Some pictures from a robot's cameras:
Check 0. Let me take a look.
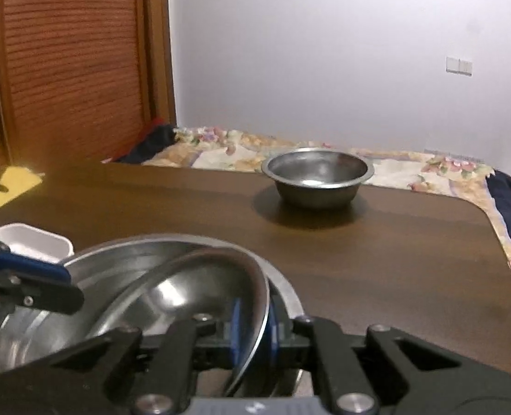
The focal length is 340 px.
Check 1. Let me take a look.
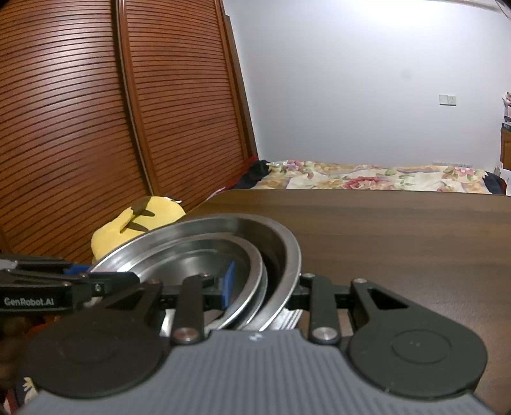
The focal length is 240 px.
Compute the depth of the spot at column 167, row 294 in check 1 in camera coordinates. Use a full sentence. The camera sees the spot at column 167, row 294 in check 1 at a depth of 8.7 cm.
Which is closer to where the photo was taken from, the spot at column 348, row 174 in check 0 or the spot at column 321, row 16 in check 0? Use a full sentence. Between the spot at column 348, row 174 in check 0 and the spot at column 321, row 16 in check 0, the one closer to the camera is the spot at column 348, row 174 in check 0.
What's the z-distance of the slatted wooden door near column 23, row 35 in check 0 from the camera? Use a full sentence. The slatted wooden door near column 23, row 35 in check 0 appears at a camera distance of 76.5 cm.
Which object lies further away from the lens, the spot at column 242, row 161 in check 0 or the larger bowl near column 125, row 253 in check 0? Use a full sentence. Ranking the spot at column 242, row 161 in check 0 and the larger bowl near column 125, row 253 in check 0 by depth, the farther comes out as the spot at column 242, row 161 in check 0.
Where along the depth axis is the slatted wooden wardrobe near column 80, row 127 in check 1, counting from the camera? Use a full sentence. From where the picture was taken, the slatted wooden wardrobe near column 80, row 127 in check 1 is about 61.3 cm away.
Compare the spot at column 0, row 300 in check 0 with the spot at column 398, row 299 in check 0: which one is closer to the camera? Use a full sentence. Measured from the camera, the closer of the spot at column 0, row 300 in check 0 and the spot at column 398, row 299 in check 0 is the spot at column 0, row 300 in check 0.
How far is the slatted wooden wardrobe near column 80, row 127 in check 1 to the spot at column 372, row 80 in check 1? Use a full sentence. A straight line from the slatted wooden wardrobe near column 80, row 127 in check 1 to the spot at column 372, row 80 in check 1 would be 204.4 cm long.
